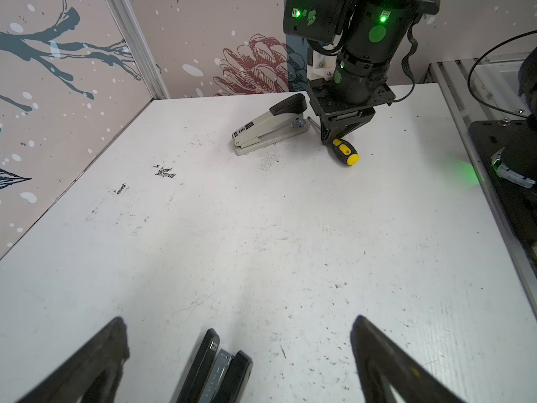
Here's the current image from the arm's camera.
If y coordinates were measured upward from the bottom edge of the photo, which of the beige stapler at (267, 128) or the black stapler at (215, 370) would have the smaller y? the black stapler
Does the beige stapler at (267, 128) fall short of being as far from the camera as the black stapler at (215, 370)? no
